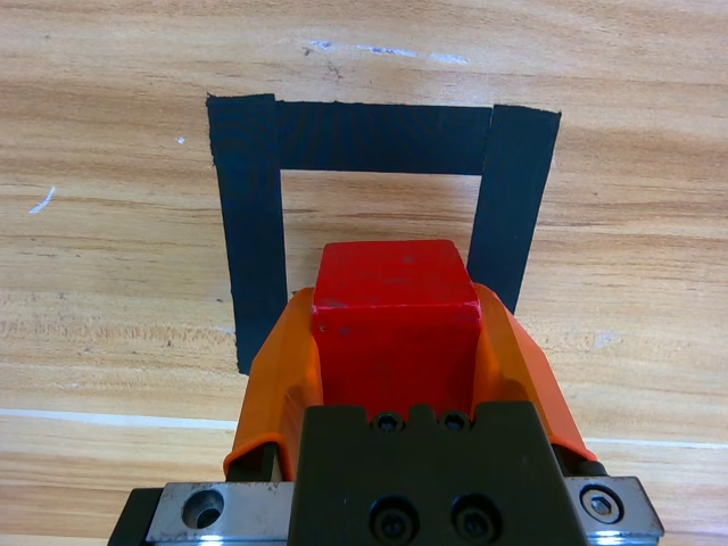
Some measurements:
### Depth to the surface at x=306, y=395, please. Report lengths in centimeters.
About 9.6 cm from the camera.

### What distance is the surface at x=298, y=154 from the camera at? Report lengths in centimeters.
Its depth is about 13.6 cm.

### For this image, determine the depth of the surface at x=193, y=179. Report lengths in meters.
Its depth is about 0.141 m.

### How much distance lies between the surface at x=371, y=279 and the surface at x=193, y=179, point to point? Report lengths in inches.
Approximately 2.7 in.

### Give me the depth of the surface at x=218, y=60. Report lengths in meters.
Depth: 0.124 m.

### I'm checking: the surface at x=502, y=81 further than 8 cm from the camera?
yes

